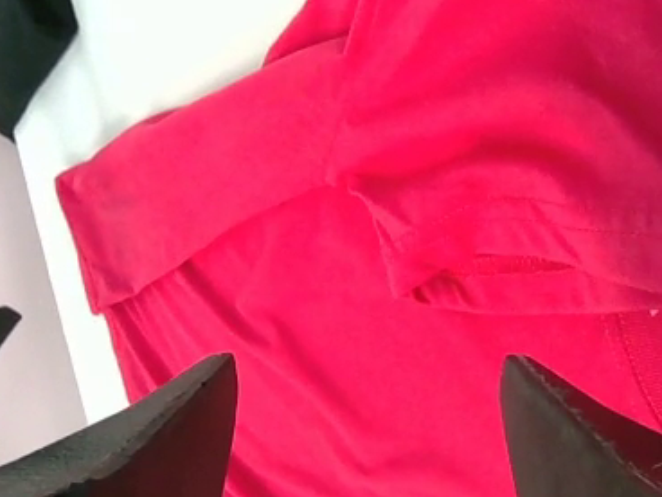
Please determine whether point (396,99) is closer to the camera than point (574,85). True or false? false
Which one is more distant from the lens: point (49,348) or point (92,238)? point (49,348)
How far does point (81,416) lie from the point of view of this shot? Point (81,416) sits about 31.1 inches away.
I want the one farther from the camera, point (614,234) or point (74,307). I'd go with point (74,307).
Report the point-to-point distance between point (81,416) and point (74,307). About 7.2 inches.
Taking depth into account, what's the distance between point (396,99) and point (92,238)? approx 14.5 inches
